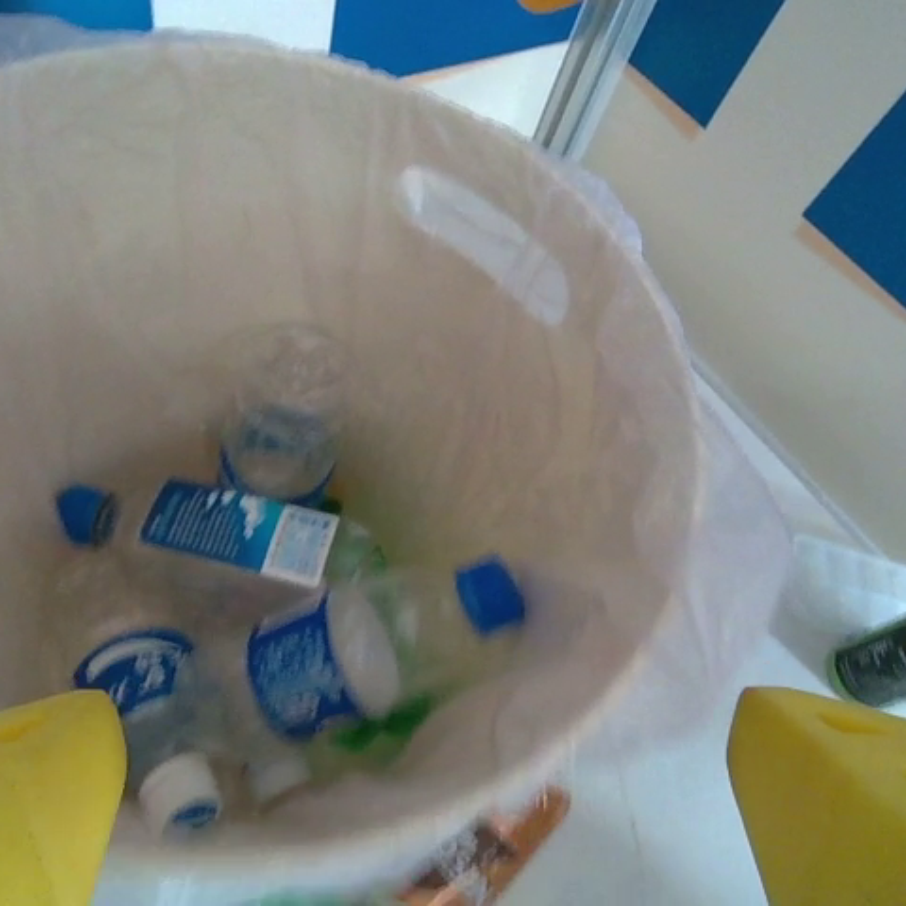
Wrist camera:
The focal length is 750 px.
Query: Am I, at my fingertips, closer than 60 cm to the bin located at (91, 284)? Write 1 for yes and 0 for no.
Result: 1
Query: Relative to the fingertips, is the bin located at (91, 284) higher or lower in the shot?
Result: higher
